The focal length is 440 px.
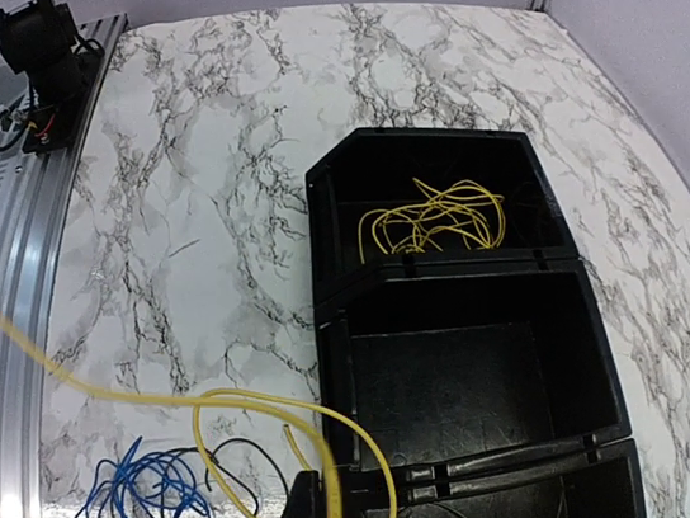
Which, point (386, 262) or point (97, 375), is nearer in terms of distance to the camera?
point (386, 262)

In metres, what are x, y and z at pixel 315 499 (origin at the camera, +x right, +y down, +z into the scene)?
(-0.005, 0.048, 0.078)

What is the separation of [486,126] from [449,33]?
0.670ft

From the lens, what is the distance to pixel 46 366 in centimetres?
27.9

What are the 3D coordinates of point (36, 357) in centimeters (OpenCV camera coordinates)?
(-24.6, 7.8, 28.3)

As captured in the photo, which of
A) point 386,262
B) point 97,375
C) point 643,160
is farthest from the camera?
point 643,160

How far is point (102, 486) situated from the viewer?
23.6 cm

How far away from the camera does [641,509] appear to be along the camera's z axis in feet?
0.594

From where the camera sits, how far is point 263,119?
430 mm

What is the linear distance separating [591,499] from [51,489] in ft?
1.204

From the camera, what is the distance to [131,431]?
263mm

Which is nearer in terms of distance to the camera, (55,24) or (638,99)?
(55,24)

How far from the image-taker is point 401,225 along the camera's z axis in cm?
36.2

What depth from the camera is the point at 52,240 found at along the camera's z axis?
342 mm

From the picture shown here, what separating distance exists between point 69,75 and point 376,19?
41.5 cm

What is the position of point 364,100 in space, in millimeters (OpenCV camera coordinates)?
(23, -171, 454)

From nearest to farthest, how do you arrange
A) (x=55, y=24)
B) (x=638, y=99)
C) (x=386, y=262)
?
(x=386, y=262), (x=55, y=24), (x=638, y=99)

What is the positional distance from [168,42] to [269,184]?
0.316 m

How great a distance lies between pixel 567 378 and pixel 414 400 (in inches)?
4.28

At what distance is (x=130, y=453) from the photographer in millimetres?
254

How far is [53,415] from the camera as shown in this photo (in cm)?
26.0

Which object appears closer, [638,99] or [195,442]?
[195,442]

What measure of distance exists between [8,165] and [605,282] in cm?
63.6
